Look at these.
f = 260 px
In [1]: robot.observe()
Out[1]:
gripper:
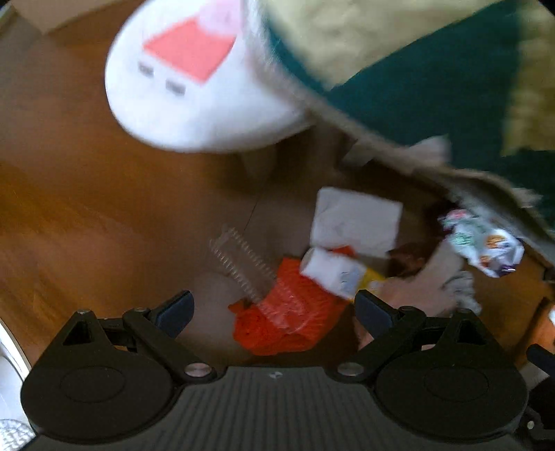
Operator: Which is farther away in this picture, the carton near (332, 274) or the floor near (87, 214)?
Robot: floor
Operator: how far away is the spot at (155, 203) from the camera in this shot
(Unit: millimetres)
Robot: 365
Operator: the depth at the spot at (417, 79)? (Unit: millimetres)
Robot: 92
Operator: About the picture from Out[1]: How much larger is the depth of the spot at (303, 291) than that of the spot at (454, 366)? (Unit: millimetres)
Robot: 271
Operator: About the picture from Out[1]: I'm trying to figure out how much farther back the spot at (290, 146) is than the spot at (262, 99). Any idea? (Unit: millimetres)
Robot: 177
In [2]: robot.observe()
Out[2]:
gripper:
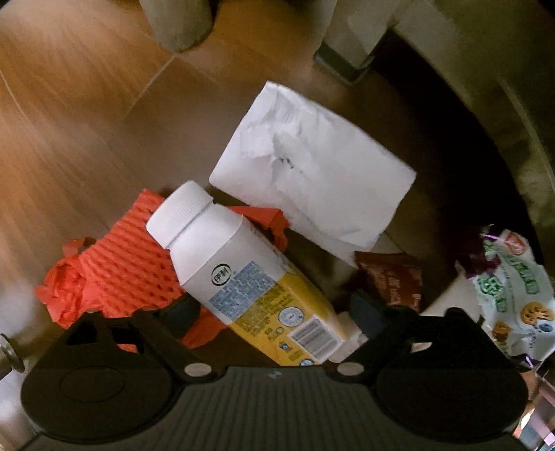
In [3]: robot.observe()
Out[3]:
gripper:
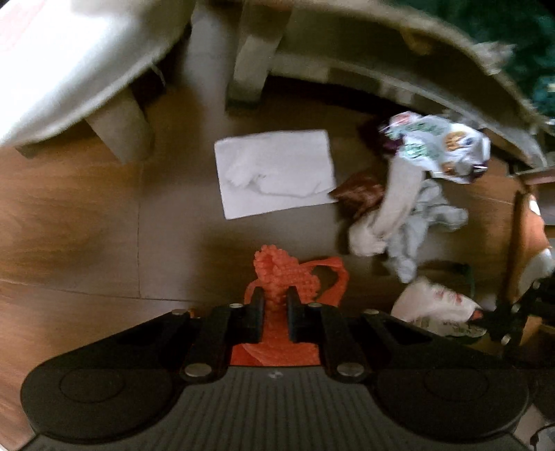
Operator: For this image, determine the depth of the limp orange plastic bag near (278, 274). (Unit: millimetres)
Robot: 140
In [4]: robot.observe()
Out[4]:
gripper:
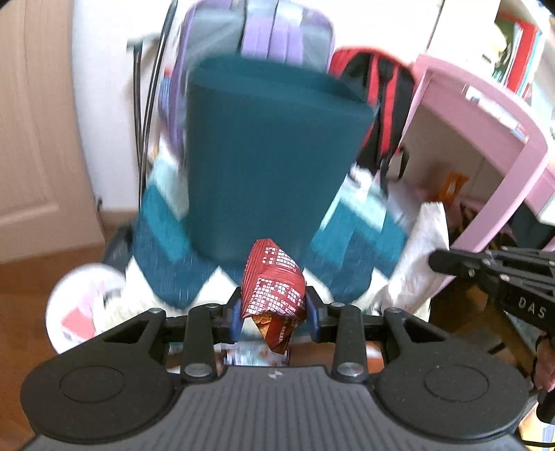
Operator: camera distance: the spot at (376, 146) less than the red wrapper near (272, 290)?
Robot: nope
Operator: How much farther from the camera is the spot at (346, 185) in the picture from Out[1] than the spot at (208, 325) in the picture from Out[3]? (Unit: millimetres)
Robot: 278
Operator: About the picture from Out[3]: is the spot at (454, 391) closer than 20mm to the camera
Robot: nope
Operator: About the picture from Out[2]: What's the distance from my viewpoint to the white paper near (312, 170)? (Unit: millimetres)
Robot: 162
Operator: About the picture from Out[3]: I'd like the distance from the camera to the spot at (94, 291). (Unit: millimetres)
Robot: 231
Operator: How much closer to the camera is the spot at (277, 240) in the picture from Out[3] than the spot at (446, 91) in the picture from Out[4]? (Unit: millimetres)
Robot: 243
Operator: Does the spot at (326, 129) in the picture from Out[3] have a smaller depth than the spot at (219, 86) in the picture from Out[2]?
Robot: nope
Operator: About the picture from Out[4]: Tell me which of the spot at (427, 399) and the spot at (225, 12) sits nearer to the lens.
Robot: spot at (427, 399)
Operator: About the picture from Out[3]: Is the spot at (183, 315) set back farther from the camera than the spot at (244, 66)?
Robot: nope
